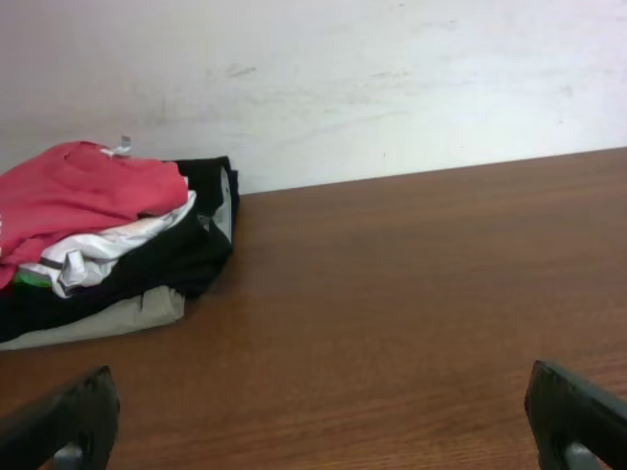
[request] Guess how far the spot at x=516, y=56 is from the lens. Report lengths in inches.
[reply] ~22in
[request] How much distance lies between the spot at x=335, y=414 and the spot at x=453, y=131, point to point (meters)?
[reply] ~0.46m
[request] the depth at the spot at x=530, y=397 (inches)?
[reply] ~4in
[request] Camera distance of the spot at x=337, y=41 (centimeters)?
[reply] ~54cm
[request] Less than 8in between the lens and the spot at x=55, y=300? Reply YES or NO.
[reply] NO
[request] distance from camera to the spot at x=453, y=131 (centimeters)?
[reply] ~61cm
